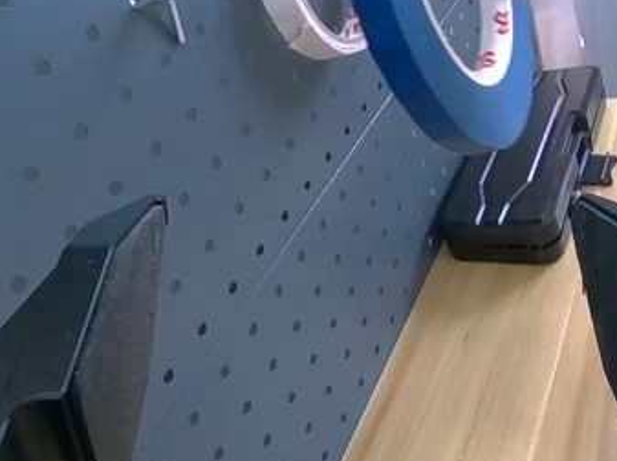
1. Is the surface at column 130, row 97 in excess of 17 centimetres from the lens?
Yes
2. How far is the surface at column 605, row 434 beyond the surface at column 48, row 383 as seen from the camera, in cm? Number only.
28.9
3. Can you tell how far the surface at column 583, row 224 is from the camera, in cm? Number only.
12.5
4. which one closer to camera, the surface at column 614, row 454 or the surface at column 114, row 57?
surface at column 114, row 57
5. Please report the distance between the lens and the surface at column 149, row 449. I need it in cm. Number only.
29.1
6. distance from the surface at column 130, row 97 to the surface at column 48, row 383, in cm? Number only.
21.0
